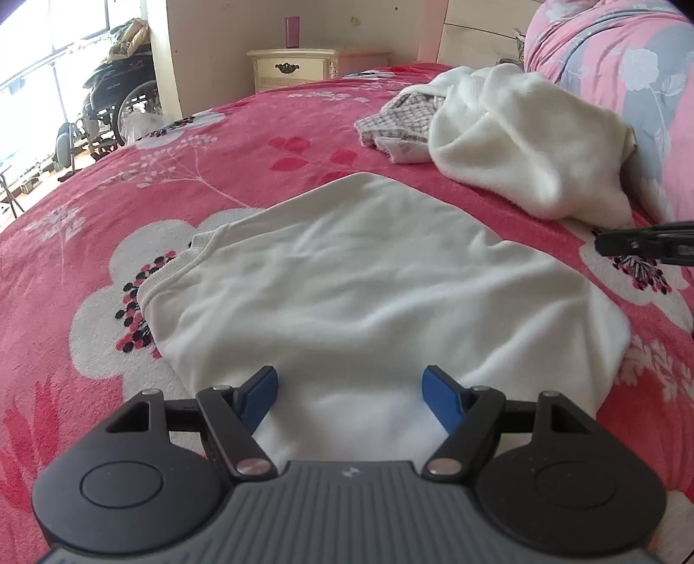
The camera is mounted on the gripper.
[request] Tell me which of the cream bedside cabinet seen at (316, 67) and the red floral bedspread seen at (269, 143) sits nearer to the lens.
1: the cream bedside cabinet 2: the red floral bedspread
[reply] 2: the red floral bedspread
[request] how much further is the surface at (158, 82) than the white sweatshirt seen at (369, 286) from the cam
1: 216 cm 2: 105 cm 3: 443 cm 4: 51 cm
[reply] 2: 105 cm
[request] I wonder if the surface at (112, 177) is further away from the camera than the surface at (255, 326).
1: No 2: Yes
[reply] 2: Yes
